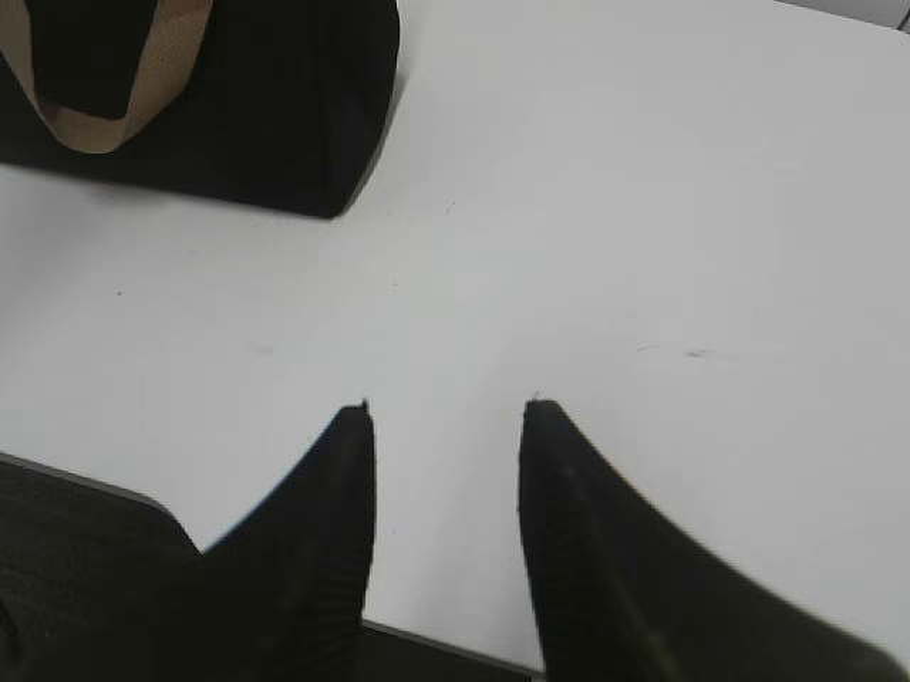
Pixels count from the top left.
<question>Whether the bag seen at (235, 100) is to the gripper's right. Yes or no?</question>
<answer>No</answer>
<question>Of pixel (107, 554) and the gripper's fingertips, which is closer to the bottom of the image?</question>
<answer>Pixel (107, 554)</answer>
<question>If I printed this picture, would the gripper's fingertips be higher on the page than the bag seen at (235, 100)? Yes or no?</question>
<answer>No</answer>
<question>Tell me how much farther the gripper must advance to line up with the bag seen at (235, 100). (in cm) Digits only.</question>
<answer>28.4</answer>
